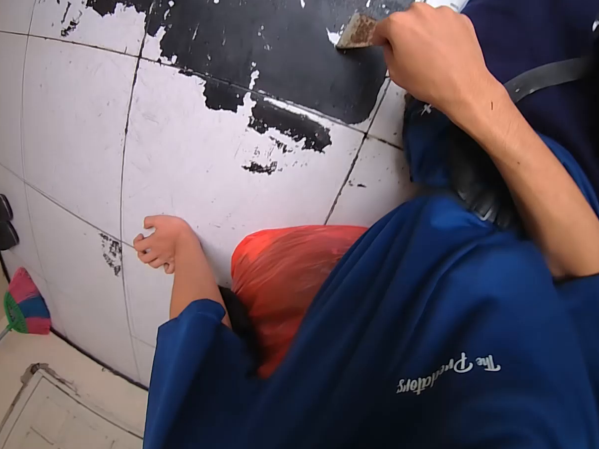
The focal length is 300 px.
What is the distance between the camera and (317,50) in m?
0.377

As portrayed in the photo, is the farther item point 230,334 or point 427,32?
point 230,334

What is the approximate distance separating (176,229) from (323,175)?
0.279 m

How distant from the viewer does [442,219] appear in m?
0.252

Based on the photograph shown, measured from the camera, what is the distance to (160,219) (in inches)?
21.14

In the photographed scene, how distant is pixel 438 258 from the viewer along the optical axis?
21.4cm

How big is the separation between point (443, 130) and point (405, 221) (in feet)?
0.347

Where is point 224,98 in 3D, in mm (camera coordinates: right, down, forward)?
(-119, -192, 430)

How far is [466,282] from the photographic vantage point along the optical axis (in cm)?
19.8

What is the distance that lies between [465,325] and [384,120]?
1.091 ft

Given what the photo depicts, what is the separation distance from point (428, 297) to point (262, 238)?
0.353 meters

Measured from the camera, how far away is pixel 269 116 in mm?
437

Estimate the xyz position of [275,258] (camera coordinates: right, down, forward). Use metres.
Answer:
(-0.035, 0.049, 0.437)

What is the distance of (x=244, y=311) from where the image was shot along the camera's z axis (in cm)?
42.3

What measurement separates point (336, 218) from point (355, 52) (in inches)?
10.65

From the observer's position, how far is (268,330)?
37.7 cm

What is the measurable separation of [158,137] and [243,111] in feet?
0.565

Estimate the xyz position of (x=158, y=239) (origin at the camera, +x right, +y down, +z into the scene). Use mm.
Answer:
(-274, 33, 545)

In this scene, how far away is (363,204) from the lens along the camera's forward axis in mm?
492
